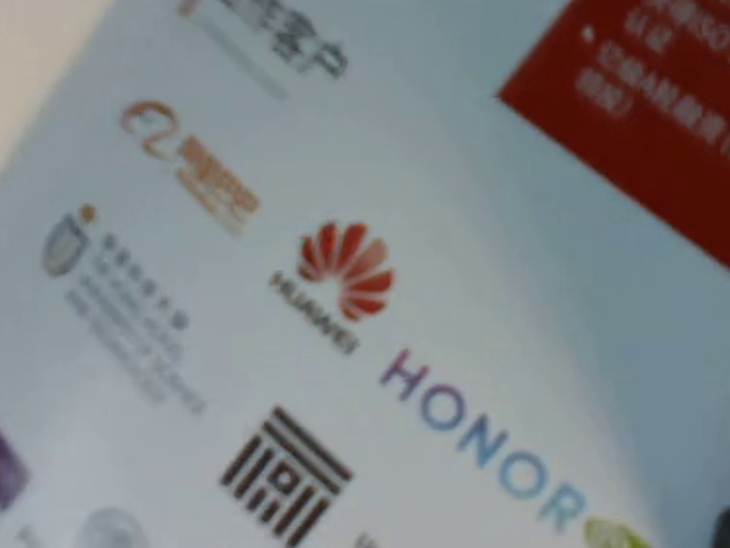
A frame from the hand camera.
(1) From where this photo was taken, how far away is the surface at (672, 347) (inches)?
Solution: 5.2 inches from the camera.
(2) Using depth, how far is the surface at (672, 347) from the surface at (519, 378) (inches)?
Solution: About 0.7 inches, straight-line.
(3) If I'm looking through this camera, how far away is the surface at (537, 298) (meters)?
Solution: Somewhere near 0.136 meters.
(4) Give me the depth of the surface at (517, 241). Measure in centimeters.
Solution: Maybe 13.7 centimeters.
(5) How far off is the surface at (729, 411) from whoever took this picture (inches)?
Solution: Its depth is about 5.1 inches.
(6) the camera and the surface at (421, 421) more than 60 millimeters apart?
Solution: yep
